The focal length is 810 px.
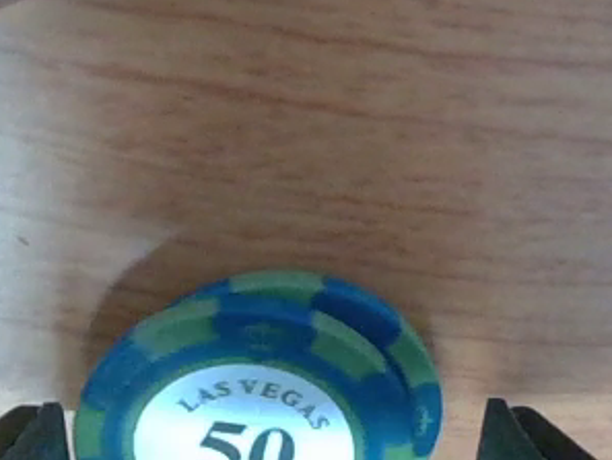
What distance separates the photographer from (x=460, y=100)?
3.44 inches

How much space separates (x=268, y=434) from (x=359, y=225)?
1.02 inches

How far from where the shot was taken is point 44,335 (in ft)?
0.325

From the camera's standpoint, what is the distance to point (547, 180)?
0.305 ft

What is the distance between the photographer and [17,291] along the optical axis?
0.314 feet

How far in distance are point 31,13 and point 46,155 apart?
0.016 m

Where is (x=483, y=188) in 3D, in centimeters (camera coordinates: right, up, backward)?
(2.0, 0.5, -9.3)

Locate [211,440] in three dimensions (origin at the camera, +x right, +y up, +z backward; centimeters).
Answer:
(-1.1, -2.4, -9.4)

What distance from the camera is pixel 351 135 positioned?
0.290ft

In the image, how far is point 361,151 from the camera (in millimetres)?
90

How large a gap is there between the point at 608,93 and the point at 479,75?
0.015m

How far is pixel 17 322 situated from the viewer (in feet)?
0.321

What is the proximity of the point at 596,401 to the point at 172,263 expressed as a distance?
59 millimetres

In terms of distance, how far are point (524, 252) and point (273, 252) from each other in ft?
0.098

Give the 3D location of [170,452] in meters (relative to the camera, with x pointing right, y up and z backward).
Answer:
(-0.016, -0.026, -0.095)

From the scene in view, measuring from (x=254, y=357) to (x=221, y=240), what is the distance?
14mm

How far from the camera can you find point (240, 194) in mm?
91

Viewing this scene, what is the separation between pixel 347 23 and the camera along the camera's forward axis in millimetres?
82

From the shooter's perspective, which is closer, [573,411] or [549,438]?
[549,438]

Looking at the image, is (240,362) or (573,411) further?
(573,411)
